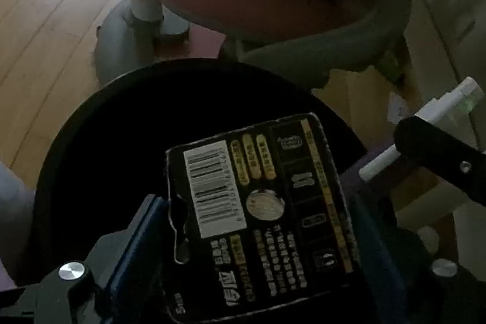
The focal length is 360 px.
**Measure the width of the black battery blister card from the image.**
2.2 inches.

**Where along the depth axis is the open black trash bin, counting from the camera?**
9.4 inches.

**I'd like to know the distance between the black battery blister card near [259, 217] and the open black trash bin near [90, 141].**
7.0 inches.

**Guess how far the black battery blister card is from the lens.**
4.3 inches.

